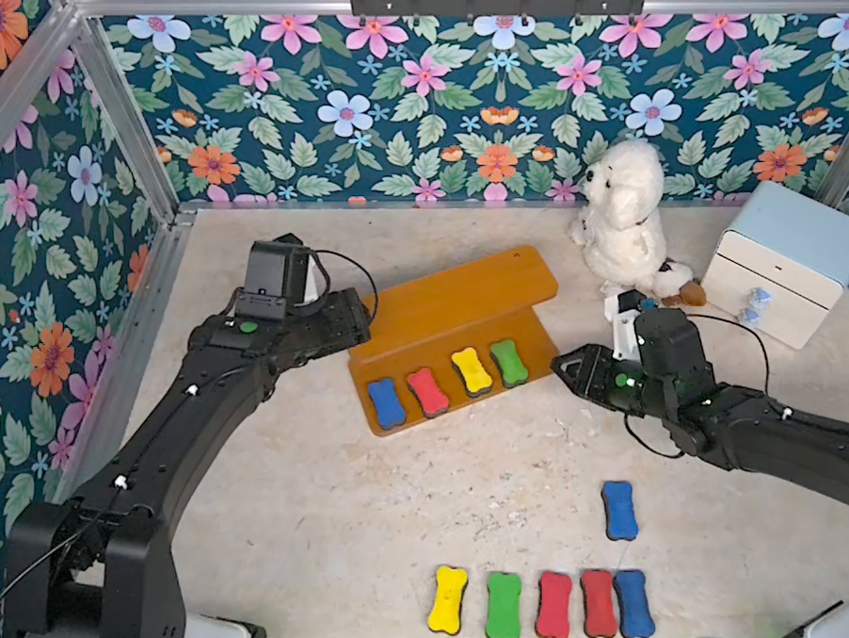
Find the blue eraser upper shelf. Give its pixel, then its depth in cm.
(636, 618), 78.8 cm
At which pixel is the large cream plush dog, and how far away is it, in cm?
(621, 223), 99.0 cm
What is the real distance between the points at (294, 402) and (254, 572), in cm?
23.2
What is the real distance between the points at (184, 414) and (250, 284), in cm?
17.4
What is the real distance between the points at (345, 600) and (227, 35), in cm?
78.9
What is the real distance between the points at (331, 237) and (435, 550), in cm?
56.1
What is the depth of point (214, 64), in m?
1.051
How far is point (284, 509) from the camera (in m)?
0.895
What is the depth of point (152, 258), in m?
1.220
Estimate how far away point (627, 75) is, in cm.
107.7
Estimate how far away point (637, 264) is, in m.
1.067
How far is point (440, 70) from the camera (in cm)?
106.7
